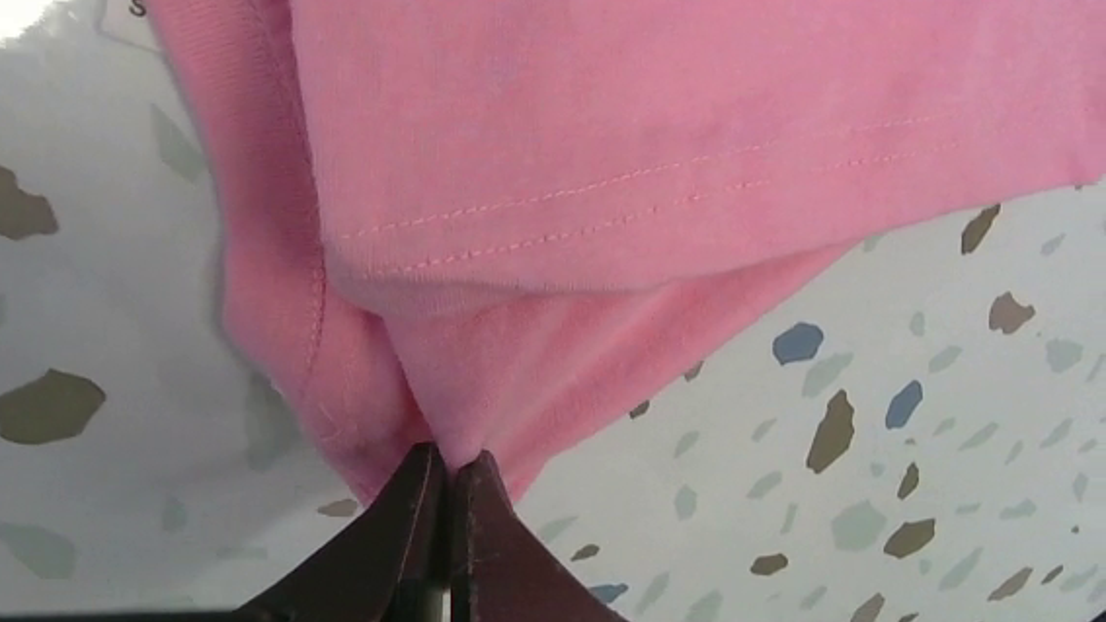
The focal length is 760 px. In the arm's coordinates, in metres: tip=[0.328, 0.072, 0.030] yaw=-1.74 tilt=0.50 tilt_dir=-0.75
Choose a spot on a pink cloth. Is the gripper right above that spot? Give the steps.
Pink cloth: at (541, 119)
Spot straight below the gripper: (427, 408)
Offset right in the image ≈ 0.019 m
Offset up in the image ≈ 0.063 m
Image right, in the arm's axes = (cos(yaw), sin(yaw)) = (cos(-1.74), sin(-1.74)) = (-0.168, -0.986)
Image up, in the arm's axes = (-sin(yaw), cos(yaw)) = (0.986, -0.168)
Move = offset right × image right + offset up × image up = 0.019 × (-0.168, -0.986) + 0.063 × (0.986, -0.168) = (0.059, -0.029) m
Target = tip + move = (0.328, 0.072) + (0.059, -0.029) = (0.387, 0.043) m
Length of the move = √(0.059² + (-0.029)²) = 0.066 m
Lined up (within 0.02 m)? 0.066 ≥ 0.02, so no
